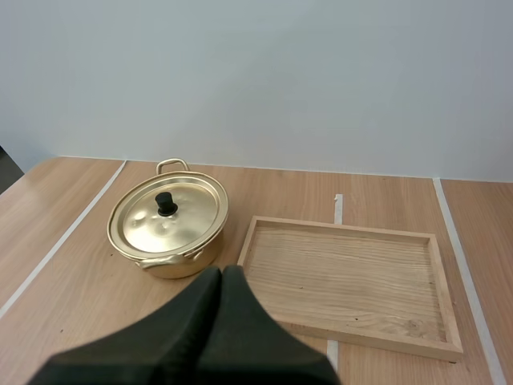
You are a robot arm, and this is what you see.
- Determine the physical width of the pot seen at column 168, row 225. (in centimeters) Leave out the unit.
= 16.7
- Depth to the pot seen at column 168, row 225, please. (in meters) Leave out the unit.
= 0.417
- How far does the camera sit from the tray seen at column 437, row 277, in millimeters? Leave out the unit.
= 385
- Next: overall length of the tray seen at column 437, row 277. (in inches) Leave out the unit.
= 10.3
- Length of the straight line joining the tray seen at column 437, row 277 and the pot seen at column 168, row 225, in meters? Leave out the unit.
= 0.349
